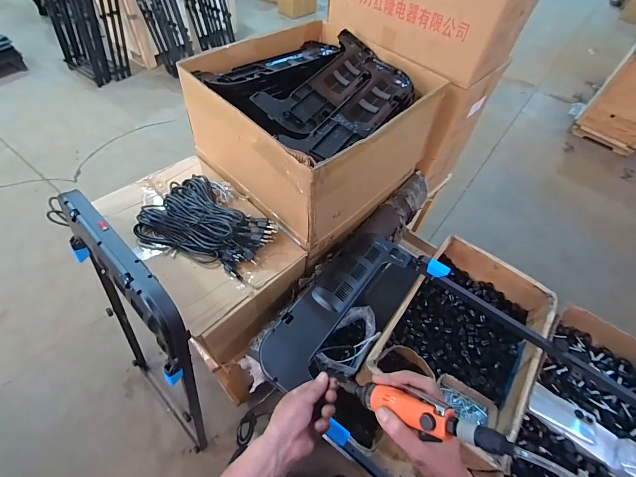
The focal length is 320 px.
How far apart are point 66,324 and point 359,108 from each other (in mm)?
1761

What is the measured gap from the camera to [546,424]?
2.608 ft

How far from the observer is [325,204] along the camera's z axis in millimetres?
742

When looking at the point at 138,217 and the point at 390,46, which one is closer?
the point at 138,217

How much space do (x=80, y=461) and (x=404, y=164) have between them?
167.5cm

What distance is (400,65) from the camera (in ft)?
3.285

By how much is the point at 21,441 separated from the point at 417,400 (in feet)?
5.764

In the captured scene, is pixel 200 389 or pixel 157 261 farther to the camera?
pixel 200 389

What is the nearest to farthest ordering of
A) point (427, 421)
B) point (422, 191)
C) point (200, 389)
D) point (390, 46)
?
point (427, 421) < point (390, 46) < point (422, 191) < point (200, 389)

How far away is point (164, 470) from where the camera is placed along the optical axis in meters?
1.309

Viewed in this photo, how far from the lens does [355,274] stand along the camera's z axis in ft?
2.700

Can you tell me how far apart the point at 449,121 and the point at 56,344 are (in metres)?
2.003

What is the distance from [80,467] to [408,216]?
159.0 centimetres

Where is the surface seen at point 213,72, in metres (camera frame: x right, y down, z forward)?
(-0.296, -0.471, 0.902)

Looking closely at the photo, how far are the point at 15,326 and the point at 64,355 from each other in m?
0.287

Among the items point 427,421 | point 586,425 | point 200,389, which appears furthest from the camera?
point 200,389

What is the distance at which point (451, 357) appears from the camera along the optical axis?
0.914 m

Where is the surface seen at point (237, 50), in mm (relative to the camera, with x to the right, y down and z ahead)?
(-235, -546, 924)

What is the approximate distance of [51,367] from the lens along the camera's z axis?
4.894 ft

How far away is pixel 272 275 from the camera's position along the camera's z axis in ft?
2.677

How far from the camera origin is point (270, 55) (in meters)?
1.022

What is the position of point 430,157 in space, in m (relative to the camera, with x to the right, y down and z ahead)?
(0.398, -0.287, 1.127)

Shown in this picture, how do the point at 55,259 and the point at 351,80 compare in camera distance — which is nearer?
the point at 351,80
